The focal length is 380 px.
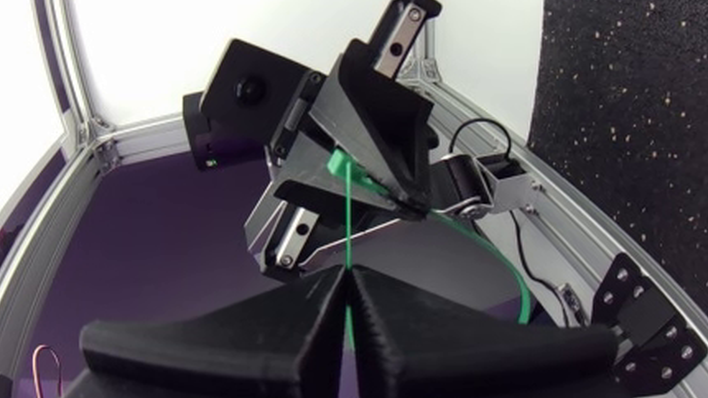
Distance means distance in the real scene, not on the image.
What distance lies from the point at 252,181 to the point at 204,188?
278 millimetres

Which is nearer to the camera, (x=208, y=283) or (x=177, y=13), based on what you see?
(x=177, y=13)

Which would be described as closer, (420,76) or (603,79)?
(603,79)

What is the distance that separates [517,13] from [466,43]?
0.546ft

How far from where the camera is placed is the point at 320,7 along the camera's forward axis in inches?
26.84

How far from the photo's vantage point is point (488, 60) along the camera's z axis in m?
0.564

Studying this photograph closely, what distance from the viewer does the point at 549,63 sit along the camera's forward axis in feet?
1.339

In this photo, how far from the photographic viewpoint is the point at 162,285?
1497mm

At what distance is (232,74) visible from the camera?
212 millimetres

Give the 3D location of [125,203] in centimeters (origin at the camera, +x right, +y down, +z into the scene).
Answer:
(-130.3, 4.3, 186.1)

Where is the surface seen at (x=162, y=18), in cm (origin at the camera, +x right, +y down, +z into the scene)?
(-38.1, -35.0, 60.7)

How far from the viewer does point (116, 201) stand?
1.866m

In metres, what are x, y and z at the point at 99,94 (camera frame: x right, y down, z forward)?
(-0.550, -0.216, 0.649)

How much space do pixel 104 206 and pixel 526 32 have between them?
2204mm

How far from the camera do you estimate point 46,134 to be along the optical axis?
0.514 meters

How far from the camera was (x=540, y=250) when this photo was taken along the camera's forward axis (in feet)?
1.735

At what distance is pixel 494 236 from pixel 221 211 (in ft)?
4.970

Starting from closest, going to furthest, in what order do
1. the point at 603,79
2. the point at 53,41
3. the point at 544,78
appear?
the point at 603,79 < the point at 544,78 < the point at 53,41

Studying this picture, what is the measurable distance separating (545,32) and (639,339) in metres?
0.371

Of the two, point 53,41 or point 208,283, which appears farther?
point 208,283

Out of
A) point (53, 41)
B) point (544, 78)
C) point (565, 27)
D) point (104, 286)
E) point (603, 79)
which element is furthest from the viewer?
point (104, 286)

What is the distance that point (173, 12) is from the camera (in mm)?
607

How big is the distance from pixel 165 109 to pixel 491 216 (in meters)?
0.702
